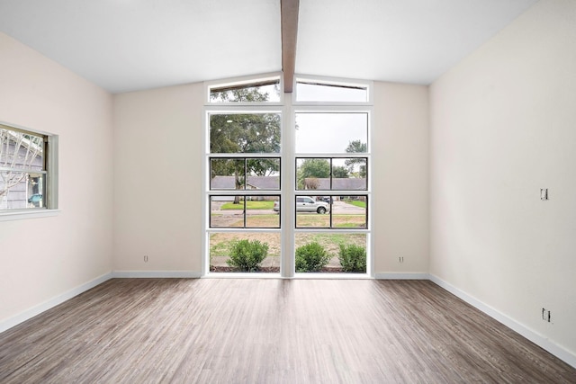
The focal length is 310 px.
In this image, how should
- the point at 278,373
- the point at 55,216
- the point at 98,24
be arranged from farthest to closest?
the point at 55,216, the point at 98,24, the point at 278,373

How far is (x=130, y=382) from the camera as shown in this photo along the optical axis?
87.6 inches

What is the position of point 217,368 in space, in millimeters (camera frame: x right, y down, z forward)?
(-553, 1380, 2406)

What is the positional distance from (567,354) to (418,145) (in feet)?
10.4

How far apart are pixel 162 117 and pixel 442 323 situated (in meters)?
4.72

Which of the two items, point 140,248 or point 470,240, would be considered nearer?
point 470,240

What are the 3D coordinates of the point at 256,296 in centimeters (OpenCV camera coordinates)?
(-42, 138, 406)

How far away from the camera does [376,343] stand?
9.17ft

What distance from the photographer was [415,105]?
16.1ft

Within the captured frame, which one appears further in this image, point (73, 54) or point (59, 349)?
point (73, 54)

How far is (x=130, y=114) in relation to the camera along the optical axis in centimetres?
487

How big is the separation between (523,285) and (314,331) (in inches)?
82.1

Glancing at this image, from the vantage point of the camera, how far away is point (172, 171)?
4871 millimetres

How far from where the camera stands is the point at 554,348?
2.61 metres

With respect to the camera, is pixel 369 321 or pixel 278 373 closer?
pixel 278 373

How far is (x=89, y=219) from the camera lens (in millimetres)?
4340

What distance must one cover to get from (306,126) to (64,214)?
3.59 m

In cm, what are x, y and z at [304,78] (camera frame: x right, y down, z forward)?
(27, -185, 501)

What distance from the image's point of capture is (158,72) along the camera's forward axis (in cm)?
430

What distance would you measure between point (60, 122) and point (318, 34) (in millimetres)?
3332

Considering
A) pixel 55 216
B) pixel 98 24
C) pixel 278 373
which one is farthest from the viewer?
pixel 55 216

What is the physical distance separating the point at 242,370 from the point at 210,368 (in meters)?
0.26

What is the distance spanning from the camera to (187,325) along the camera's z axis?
10.4ft
